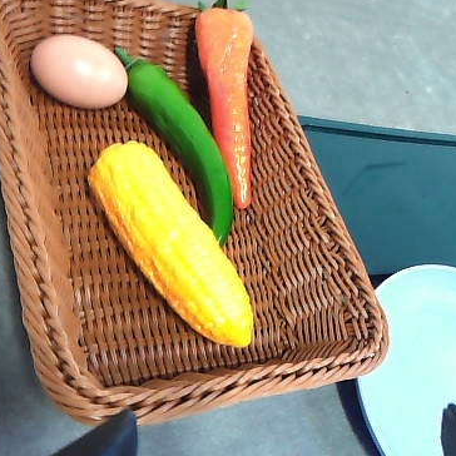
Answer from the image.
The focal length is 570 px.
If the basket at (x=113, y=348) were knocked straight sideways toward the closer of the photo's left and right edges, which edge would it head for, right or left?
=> Left
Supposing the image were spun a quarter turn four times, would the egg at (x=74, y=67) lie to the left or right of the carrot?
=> Left
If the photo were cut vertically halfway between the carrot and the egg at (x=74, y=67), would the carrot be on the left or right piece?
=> Right
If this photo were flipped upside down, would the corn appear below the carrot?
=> No
